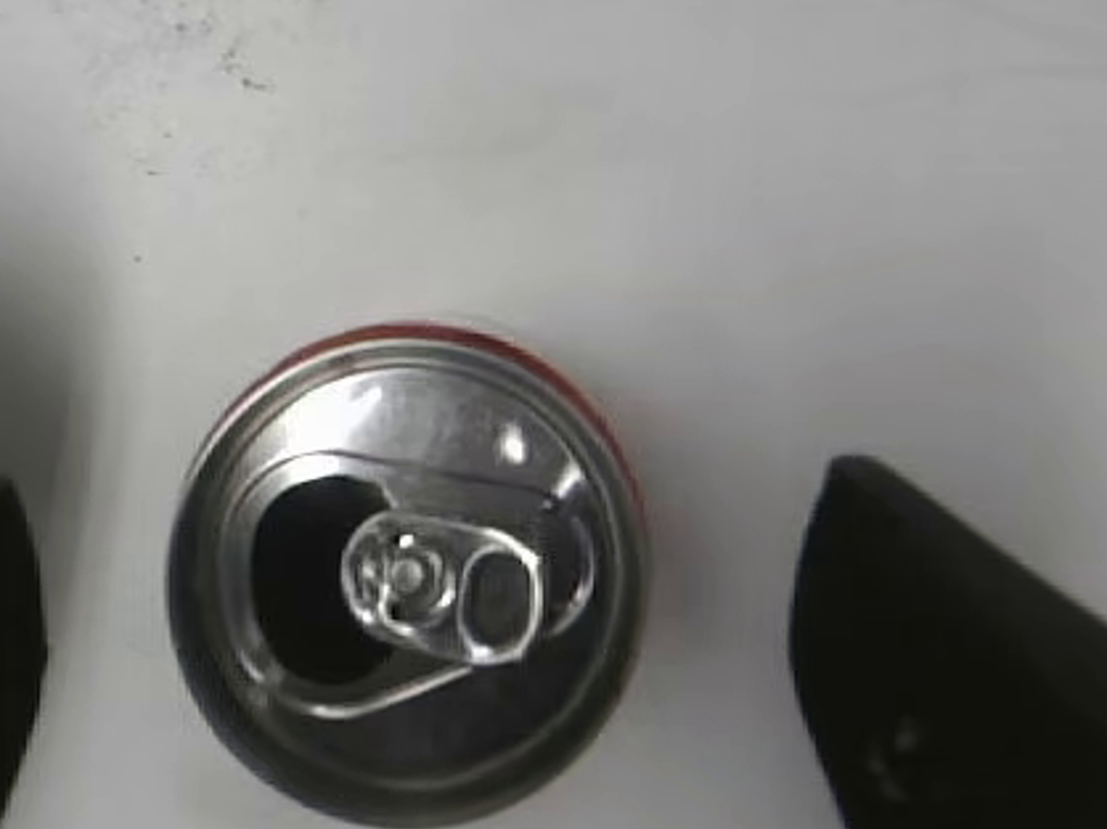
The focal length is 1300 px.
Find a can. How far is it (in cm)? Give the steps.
Location: (409, 578)
Opposite edges: (407, 324), (407, 825)
Apparent size = 825 - 324 = 501 px
Physical size ≈ 5.5 cm
Depth = focal length * physical size / apparent size = 1300 * 5.5 / 501 = 14.3 cm
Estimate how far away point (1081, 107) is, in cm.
27.8
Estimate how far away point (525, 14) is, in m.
0.28
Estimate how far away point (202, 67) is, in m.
0.28
